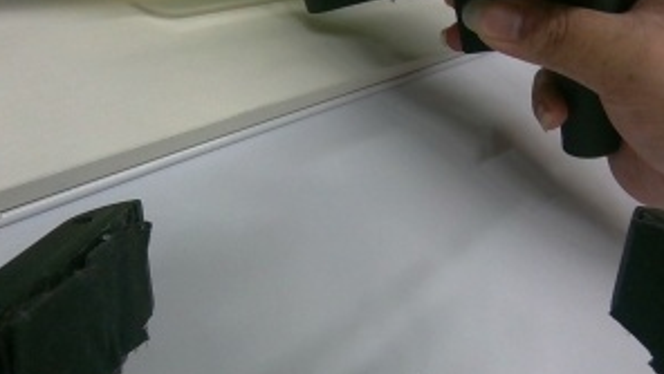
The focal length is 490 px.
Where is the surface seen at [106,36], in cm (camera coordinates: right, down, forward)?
(-8.4, -5.6, 18.5)

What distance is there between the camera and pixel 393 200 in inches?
7.81

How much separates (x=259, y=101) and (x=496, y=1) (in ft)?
0.310

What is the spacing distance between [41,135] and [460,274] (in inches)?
5.91

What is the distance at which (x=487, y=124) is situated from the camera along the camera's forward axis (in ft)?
0.845

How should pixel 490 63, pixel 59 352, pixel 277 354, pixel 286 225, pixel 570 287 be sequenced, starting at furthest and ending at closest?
pixel 490 63 → pixel 570 287 → pixel 286 225 → pixel 277 354 → pixel 59 352

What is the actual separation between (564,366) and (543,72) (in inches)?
4.81

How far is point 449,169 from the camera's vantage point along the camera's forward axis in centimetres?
22.3

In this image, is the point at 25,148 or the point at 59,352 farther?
the point at 25,148

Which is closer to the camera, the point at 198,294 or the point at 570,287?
the point at 198,294

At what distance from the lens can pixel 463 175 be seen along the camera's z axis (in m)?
0.223

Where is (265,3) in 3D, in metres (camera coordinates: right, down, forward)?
(-0.031, -0.087, 0.236)

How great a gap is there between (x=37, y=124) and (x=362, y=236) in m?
0.113

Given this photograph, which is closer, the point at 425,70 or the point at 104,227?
the point at 104,227

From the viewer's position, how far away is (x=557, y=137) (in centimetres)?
27.2

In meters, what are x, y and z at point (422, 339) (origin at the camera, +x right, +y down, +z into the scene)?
(0.031, 0.051, 0.161)

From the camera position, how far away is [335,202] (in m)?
0.188

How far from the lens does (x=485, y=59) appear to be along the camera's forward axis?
30.3 centimetres

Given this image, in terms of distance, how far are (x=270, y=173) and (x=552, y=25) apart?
11.3 centimetres

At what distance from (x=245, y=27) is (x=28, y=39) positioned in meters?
0.084

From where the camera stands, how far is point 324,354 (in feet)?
0.480

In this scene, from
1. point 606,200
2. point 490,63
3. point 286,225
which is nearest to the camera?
point 286,225

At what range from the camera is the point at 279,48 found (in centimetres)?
21.7
